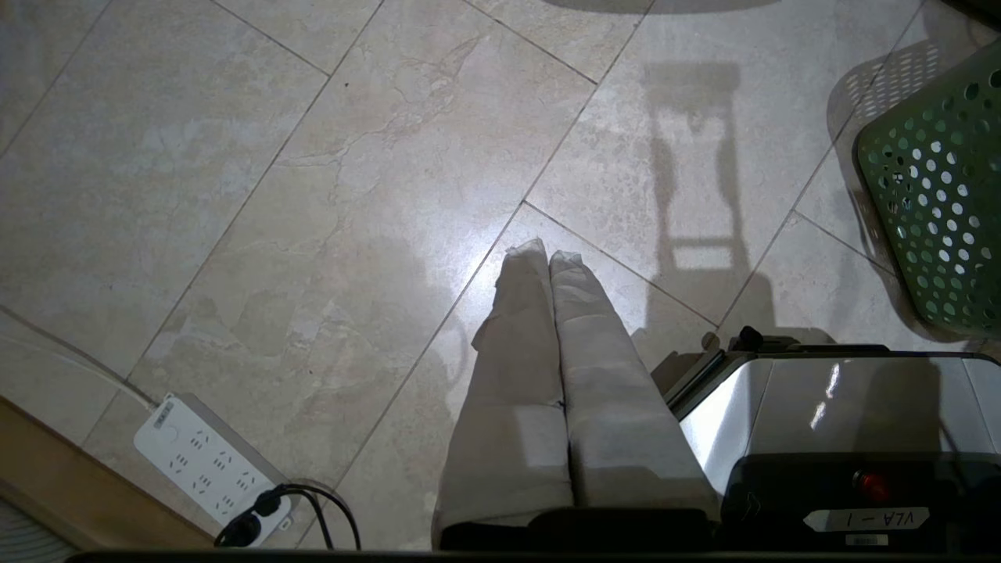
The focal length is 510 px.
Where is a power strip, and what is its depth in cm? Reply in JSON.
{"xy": [185, 440], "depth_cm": 68.4}
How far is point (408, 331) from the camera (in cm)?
71.6
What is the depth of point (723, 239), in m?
0.725
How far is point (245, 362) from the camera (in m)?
0.713
